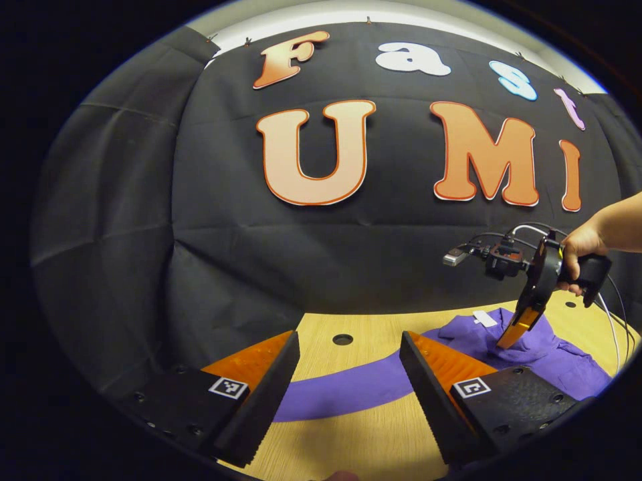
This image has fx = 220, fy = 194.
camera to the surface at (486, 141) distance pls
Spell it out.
Forty-one centimetres
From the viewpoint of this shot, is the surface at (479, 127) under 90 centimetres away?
Yes
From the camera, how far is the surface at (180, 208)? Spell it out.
Sixty-three centimetres
